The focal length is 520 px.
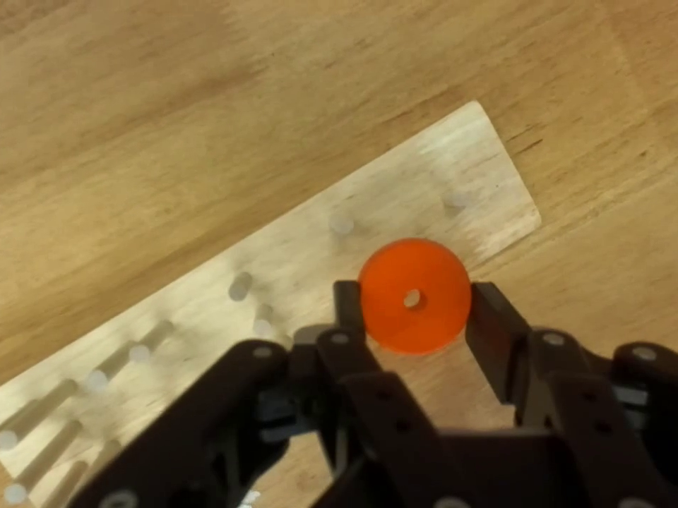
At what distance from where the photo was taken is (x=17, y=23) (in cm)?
17.8

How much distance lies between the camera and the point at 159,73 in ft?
0.61

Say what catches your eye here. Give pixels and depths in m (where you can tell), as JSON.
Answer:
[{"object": "wooden stand", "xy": [484, 176], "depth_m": 0.194}, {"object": "orange ring", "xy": [388, 321]}]

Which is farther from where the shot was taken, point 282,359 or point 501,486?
point 282,359

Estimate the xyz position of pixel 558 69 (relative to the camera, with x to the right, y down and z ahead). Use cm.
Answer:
(8.6, -7.2, 20.6)

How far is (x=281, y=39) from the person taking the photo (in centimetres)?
19.0

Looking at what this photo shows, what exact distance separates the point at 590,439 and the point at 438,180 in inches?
4.74

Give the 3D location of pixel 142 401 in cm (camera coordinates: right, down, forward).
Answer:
(-7.2, 5.4, 18.6)

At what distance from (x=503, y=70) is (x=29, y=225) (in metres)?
0.19

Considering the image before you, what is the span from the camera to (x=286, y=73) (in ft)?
0.63

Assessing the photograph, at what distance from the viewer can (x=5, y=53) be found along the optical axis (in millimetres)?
178

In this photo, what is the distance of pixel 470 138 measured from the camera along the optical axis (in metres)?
0.19

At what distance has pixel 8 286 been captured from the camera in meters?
0.19

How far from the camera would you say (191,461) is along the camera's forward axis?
85mm

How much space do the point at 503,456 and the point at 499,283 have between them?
12.9cm

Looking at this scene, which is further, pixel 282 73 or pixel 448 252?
pixel 282 73

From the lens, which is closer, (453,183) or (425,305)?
(425,305)
